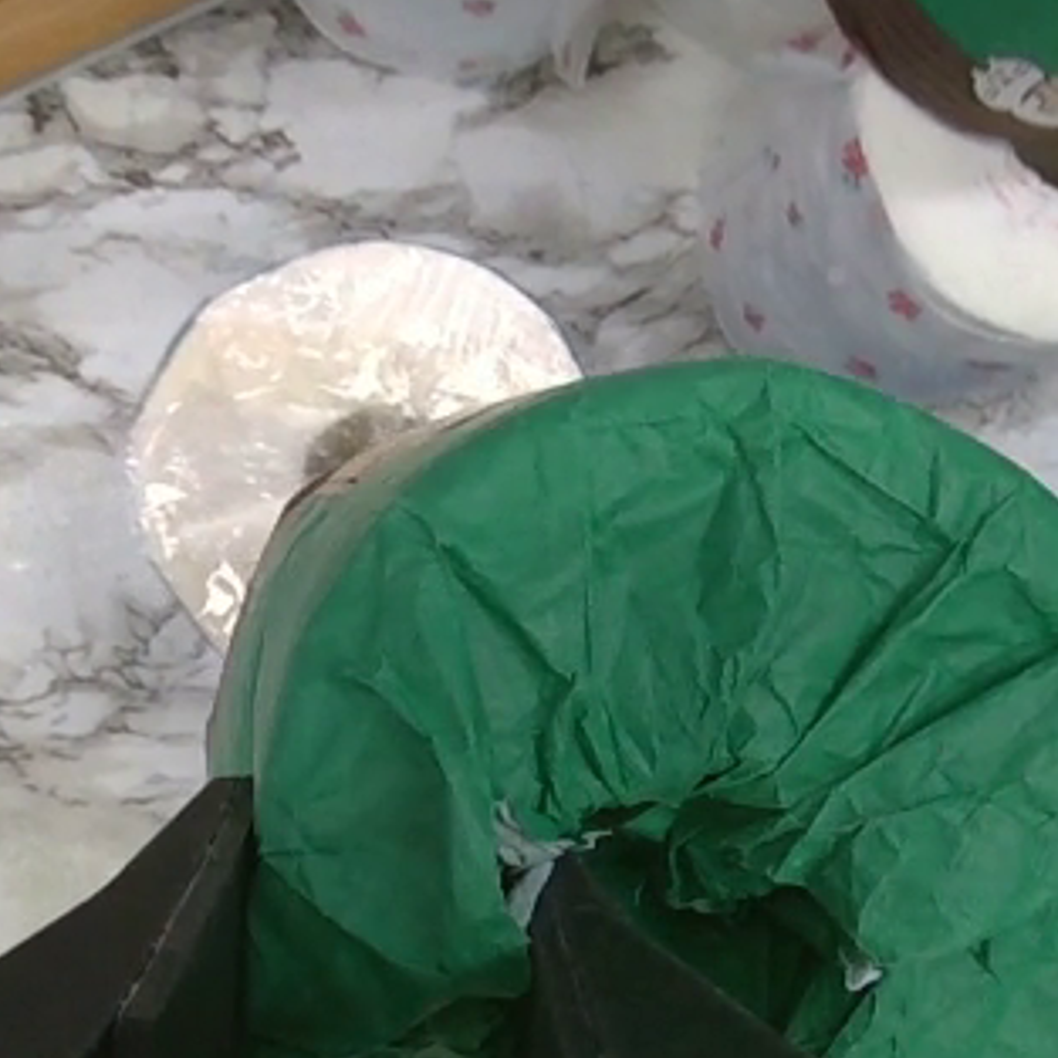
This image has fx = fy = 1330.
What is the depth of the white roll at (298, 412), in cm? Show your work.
True span ≈ 9.7 cm
Opposite edges: (147, 528), (485, 269)
Span in pixels = √((485 − 147)² + (528 − 269)²) = 426 px
Distance from the camera = focal length × true span ÷ span in pixels = 1330 × 9.7 ÷ 426 = 30.3 cm
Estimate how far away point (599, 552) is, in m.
0.123
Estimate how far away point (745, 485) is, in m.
0.125
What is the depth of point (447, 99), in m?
0.402
